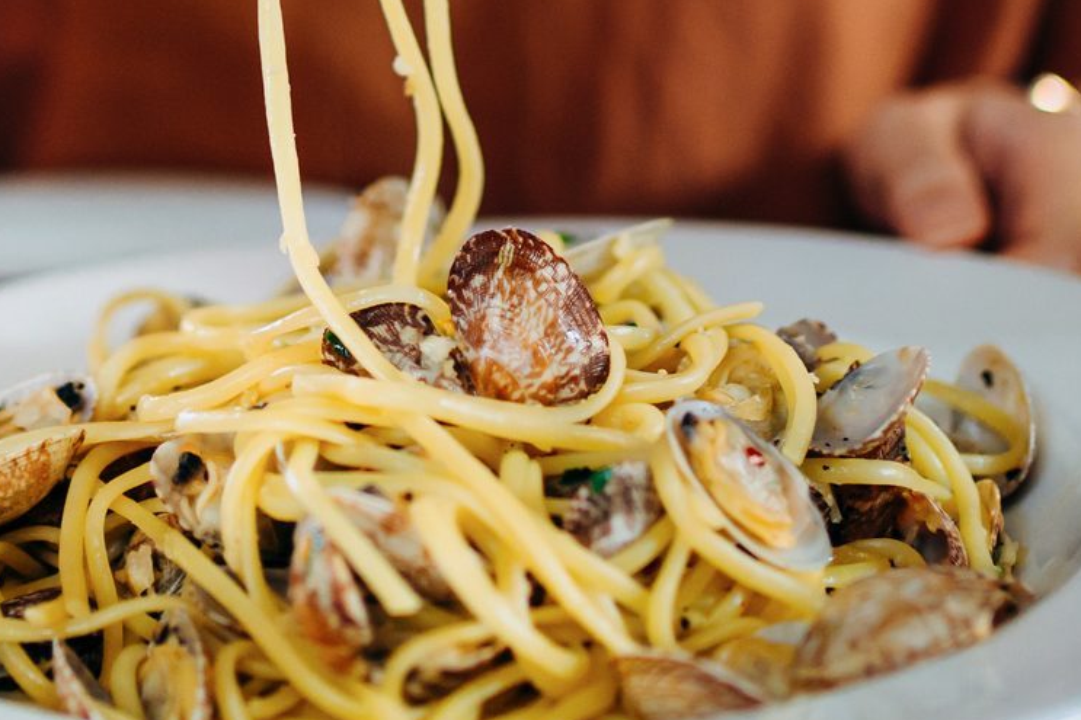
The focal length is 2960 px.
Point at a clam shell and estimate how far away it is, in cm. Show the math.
Position in the image: (895, 623)
Edges: (796, 658), (1004, 589)
Span in pixels = √((1004 − 796)² + (658 − 589)²) = 219 px
Real span ≈ 3.1 cm
Depth = focal length × real span ÷ span in pixels = 2960 × 3.1 ÷ 219 = 41.9 cm
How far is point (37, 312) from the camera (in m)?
0.572
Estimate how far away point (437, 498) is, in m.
0.449
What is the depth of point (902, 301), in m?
0.544
